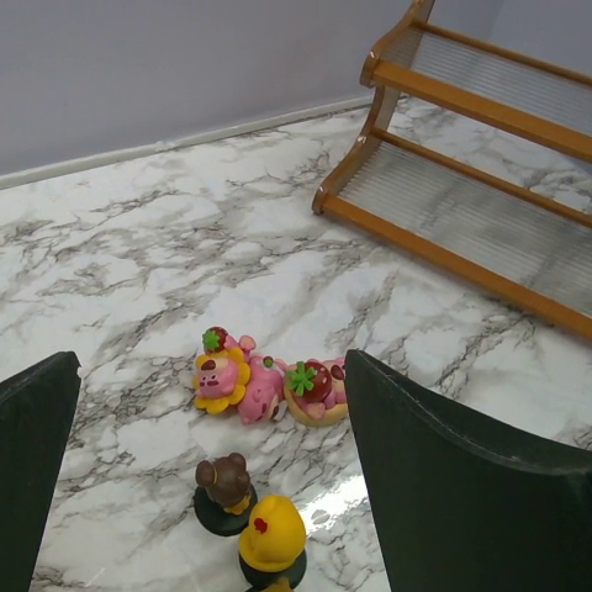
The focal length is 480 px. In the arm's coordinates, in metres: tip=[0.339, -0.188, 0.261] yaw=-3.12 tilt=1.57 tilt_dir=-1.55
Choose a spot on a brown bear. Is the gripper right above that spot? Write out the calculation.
Brown bear: pixel (227, 482)
Going straight down, the gripper lands at: (196, 552)
Error right in the image ≈ 0.019 m
Error up in the image ≈ 0.030 m
Image right, in the arm's axes = (cos(yaw), sin(yaw)) = (cos(-3.12), sin(-3.12)) = (-1.000, -0.022)
Image up, in the arm's axes = (-sin(yaw), cos(yaw)) = (0.022, -1.000)
Move = error right × image right + error up × image up = 0.019 × (-1.000, -0.022) + 0.030 × (0.022, -1.000) = (-0.018, -0.030) m
Goal = tip + move = (0.339, -0.188) + (-0.018, -0.030) = (0.321, -0.218) m
Distance to move = √((-0.018)² + (-0.030)²) = 0.035 m
Lined up (within 0.02 m)? 0.035 ≥ 0.02, so no
